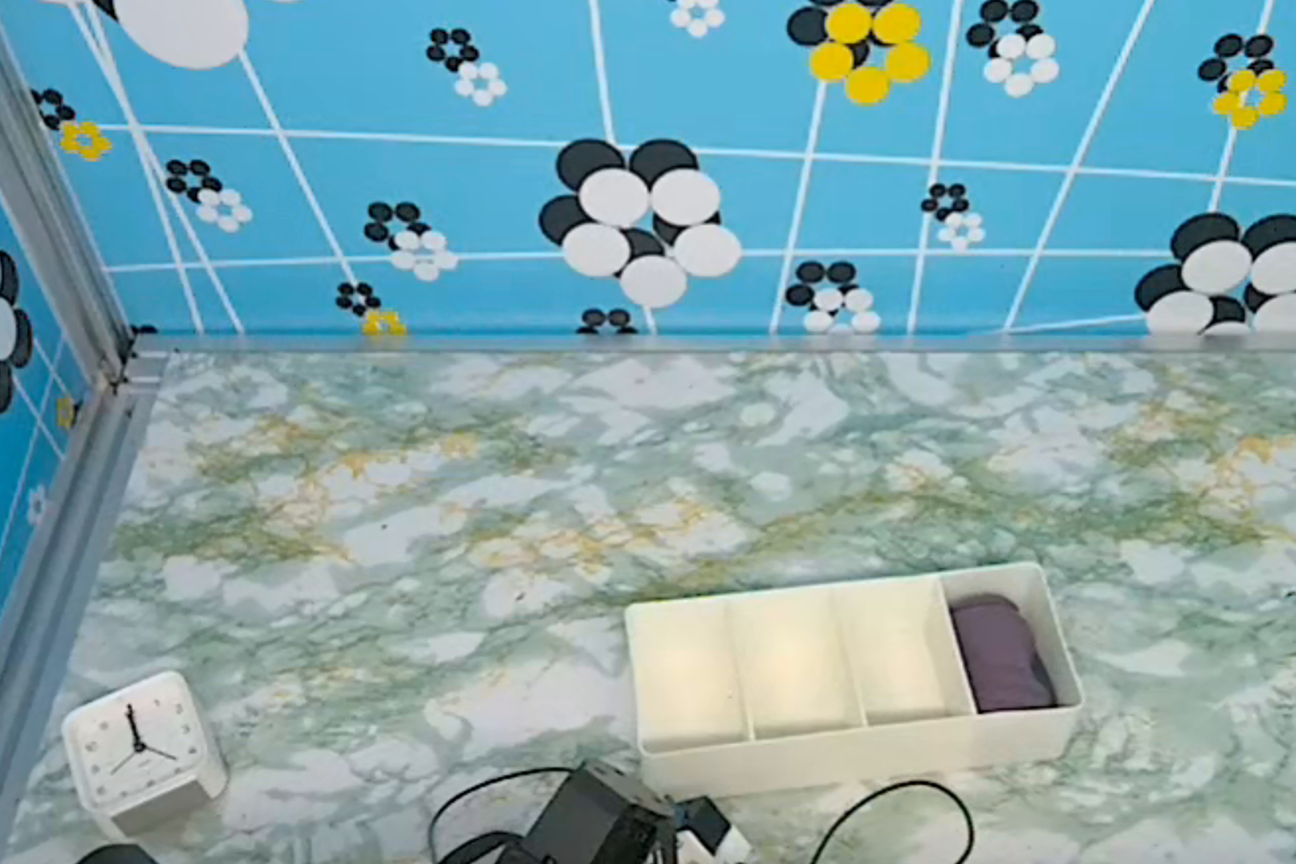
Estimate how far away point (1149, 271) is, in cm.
122.4
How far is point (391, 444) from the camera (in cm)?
116.2
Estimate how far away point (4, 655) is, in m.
1.096
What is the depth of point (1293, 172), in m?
1.132
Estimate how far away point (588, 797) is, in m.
0.734
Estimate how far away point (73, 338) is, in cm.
122.2
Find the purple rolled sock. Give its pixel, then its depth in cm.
(1001, 653), 97.0 cm
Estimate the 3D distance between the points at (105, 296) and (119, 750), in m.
0.436
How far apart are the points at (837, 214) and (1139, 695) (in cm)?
44.6
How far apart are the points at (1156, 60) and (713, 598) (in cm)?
51.0
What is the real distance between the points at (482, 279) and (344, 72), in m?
0.219
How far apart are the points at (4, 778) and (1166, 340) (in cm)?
97.2
